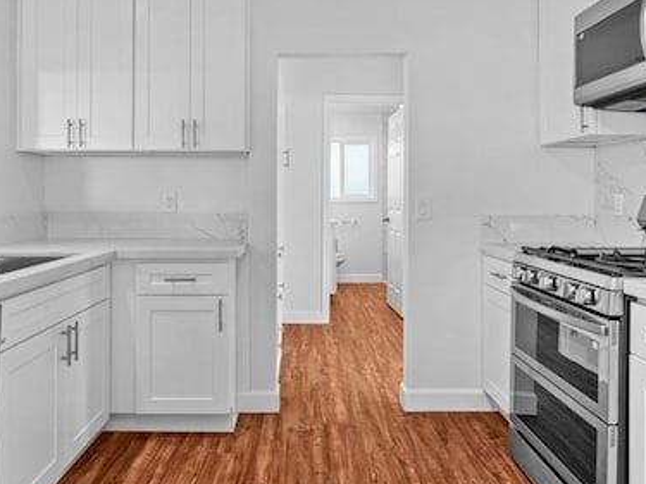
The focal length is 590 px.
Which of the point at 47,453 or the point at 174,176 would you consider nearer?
the point at 47,453

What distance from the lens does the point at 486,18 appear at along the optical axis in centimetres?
332

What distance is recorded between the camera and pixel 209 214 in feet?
11.6

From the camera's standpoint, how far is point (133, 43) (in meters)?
3.22

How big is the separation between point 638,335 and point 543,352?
0.60 m

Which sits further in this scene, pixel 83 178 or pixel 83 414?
pixel 83 178

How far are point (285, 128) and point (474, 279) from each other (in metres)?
2.93

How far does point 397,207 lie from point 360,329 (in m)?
2.04

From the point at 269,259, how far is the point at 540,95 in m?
1.79

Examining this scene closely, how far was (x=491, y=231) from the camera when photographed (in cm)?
340

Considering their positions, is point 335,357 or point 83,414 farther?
point 335,357

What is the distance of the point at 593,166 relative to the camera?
3.37 metres

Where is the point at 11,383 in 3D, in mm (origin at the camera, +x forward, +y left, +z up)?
(1990, 1049, -472)

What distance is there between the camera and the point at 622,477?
1914mm

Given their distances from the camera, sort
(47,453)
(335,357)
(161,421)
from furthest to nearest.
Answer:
(335,357)
(161,421)
(47,453)

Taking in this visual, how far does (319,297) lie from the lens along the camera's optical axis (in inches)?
232

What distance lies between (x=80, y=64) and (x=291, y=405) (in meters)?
2.28

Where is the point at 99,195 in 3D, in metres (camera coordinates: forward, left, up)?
(3.55, 1.36, 0.29)

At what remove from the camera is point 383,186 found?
848cm

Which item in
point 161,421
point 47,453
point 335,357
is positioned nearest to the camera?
point 47,453

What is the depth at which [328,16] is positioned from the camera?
10.9ft

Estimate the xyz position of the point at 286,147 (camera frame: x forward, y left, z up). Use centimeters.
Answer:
(575, 36, 94)

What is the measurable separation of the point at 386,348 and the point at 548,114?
2368mm
